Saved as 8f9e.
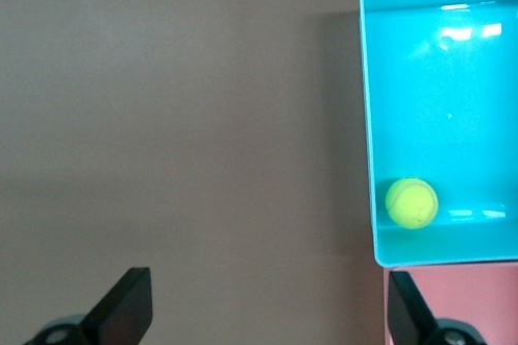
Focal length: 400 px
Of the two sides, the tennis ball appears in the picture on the right.
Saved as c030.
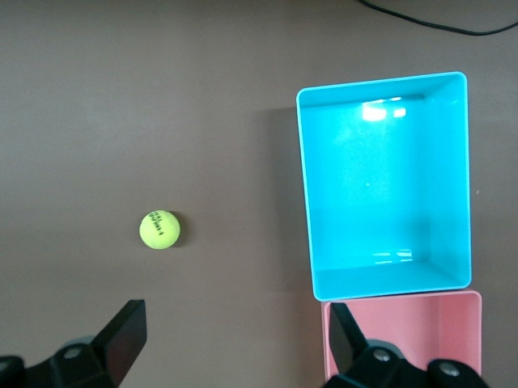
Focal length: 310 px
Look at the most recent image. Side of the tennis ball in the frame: left.
